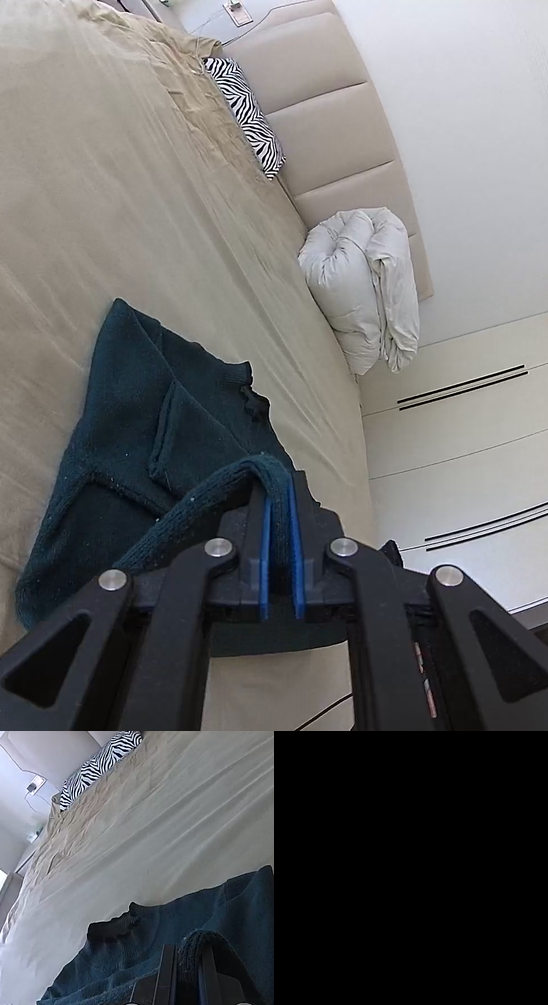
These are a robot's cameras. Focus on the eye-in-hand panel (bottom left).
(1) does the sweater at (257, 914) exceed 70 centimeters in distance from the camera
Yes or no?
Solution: no
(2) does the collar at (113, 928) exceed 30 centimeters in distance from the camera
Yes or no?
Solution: yes
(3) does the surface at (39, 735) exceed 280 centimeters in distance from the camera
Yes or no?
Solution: no
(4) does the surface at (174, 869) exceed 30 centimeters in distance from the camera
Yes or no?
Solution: yes
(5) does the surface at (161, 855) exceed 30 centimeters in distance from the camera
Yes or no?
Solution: yes
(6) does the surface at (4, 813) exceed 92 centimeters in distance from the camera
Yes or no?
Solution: yes
